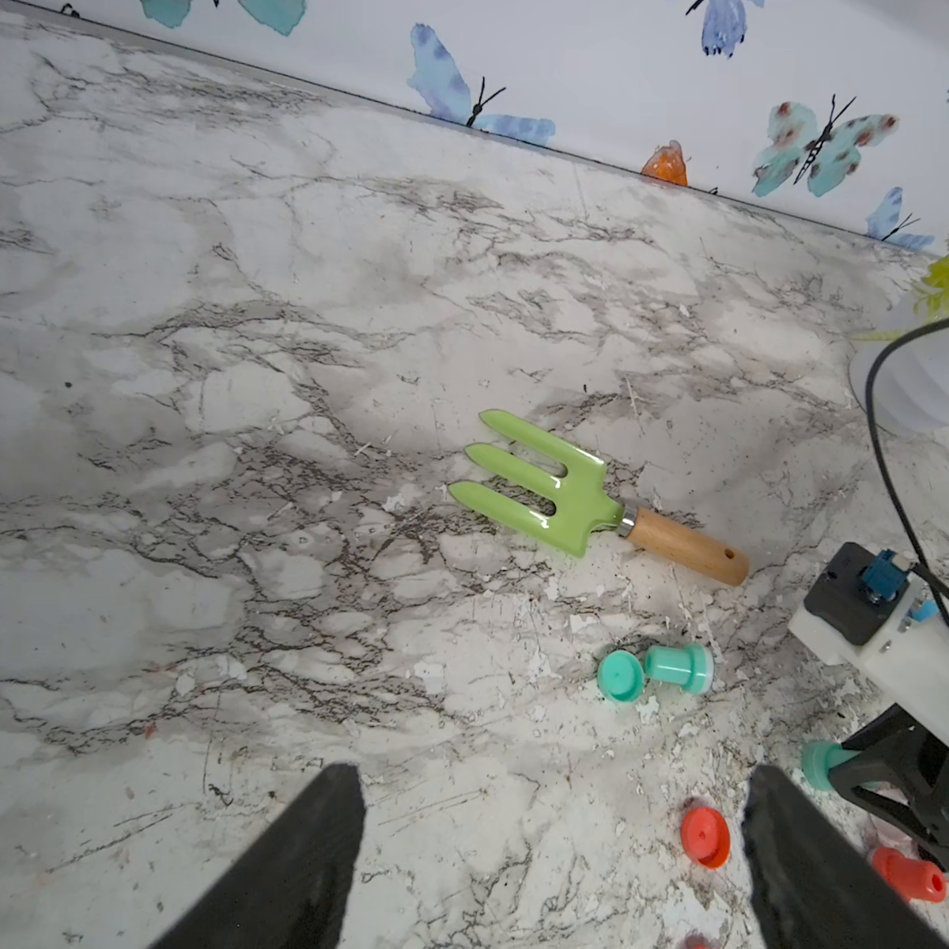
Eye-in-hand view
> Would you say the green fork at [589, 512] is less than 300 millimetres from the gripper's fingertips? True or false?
true
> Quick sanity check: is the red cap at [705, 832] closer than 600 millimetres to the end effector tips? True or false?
true
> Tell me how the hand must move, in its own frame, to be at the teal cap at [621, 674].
right: 43 millimetres; down: 140 millimetres; forward: 163 millimetres
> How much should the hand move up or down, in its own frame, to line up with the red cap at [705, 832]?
down: 201 millimetres
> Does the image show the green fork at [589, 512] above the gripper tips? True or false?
true
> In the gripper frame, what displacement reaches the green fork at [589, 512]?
right: 27 millimetres; down: 78 millimetres; forward: 229 millimetres
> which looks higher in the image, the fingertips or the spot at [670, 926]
the fingertips
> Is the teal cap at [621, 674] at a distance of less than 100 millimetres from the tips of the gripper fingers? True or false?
false
